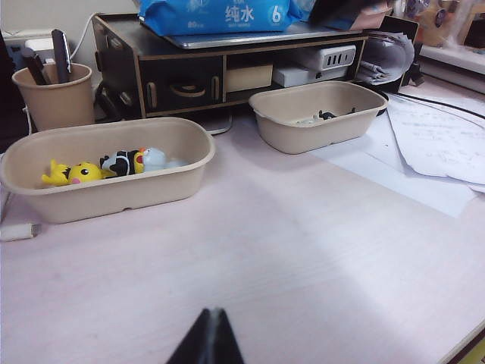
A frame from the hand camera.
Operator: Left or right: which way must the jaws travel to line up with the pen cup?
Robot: left
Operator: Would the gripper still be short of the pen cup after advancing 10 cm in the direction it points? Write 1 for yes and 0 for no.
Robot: 1
